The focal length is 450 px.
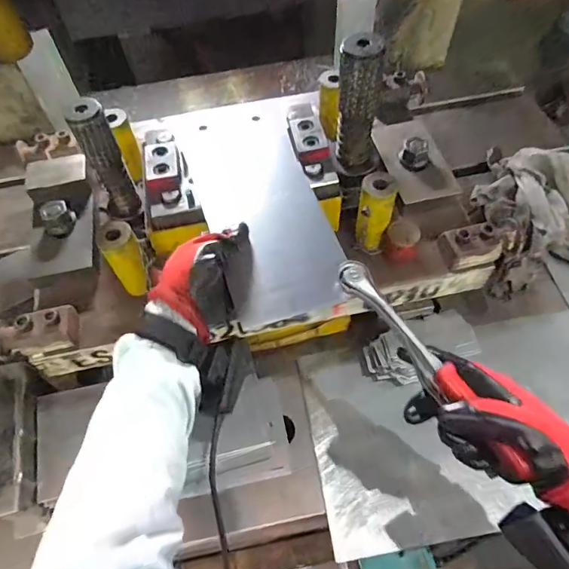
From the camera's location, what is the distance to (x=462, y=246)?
542mm

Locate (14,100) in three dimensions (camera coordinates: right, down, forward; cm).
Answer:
(-51.5, -35.0, 87.5)

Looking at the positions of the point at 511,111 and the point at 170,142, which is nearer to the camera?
the point at 170,142

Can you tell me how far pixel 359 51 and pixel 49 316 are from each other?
0.441m

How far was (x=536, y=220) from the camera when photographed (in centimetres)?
71.3

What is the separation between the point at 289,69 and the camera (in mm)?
1424

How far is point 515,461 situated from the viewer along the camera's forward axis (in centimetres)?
32.4

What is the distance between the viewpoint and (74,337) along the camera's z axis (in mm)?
518

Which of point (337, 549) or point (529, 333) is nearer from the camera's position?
point (337, 549)

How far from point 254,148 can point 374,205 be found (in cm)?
16.6

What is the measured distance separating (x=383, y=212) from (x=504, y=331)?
299 millimetres

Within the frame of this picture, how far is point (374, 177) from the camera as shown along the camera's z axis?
20.40 inches

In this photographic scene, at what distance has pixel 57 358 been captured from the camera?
531 millimetres

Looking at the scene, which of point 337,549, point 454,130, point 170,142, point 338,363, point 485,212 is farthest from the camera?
point 454,130

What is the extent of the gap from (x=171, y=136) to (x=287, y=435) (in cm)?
41.8

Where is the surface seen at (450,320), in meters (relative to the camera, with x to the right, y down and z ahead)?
(0.224, 0.050, 0.610)

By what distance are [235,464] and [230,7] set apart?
47.3cm

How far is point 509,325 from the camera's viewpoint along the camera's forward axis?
2.224 ft

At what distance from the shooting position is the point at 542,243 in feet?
2.331

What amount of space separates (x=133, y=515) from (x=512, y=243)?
1.651ft

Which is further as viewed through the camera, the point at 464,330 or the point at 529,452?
the point at 464,330

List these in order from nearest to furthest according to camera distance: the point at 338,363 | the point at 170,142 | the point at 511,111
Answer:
the point at 170,142, the point at 338,363, the point at 511,111

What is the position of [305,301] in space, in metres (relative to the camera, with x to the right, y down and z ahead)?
(0.026, 0.021, 0.558)
